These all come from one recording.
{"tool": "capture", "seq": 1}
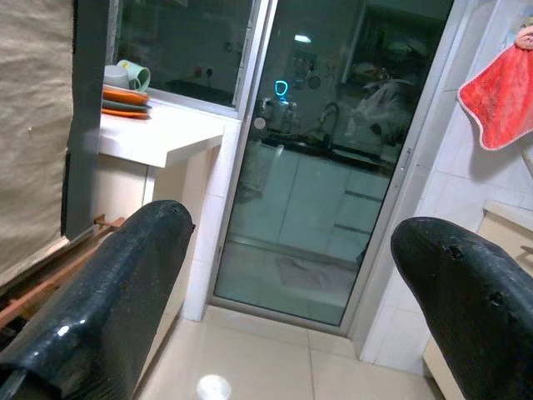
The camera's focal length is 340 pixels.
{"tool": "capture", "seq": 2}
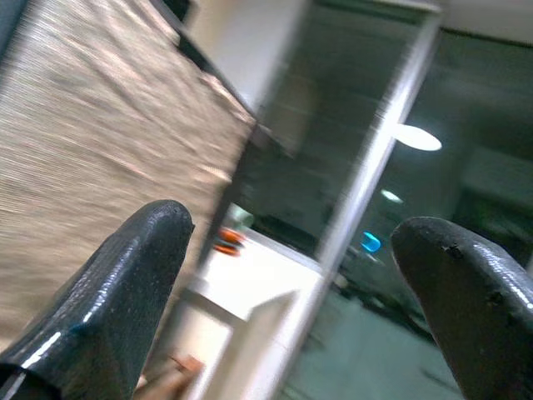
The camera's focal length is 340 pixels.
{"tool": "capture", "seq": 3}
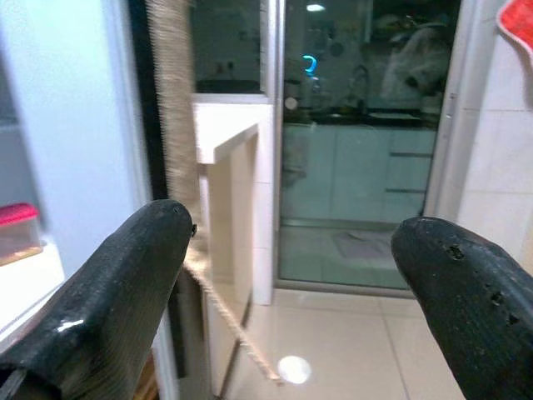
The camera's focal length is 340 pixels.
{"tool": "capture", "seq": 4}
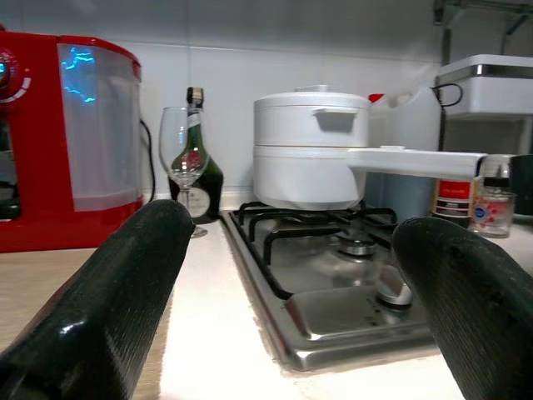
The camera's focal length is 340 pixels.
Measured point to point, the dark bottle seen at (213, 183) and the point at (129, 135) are 15.3 cm apart.
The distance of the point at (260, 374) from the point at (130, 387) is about 15.6 cm.
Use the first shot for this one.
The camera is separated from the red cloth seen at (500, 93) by 89.6 cm.
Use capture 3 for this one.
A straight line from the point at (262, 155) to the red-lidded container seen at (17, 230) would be 79.4 cm long.
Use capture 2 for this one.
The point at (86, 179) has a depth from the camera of 30.1 cm.
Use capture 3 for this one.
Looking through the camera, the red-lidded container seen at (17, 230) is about 45.6 cm away.
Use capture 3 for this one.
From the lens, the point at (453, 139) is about 106.6 cm away.
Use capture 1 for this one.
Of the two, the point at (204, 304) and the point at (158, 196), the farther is the point at (204, 304).
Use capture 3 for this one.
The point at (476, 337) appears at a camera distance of 6.7 cm.
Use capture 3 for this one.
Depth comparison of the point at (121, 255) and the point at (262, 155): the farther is the point at (262, 155).
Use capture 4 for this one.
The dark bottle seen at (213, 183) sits 57.2 cm from the camera.
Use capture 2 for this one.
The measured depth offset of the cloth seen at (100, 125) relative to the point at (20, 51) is 5.4 cm.
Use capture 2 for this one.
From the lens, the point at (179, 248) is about 9.5 cm away.
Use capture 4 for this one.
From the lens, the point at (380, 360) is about 21.8 cm away.
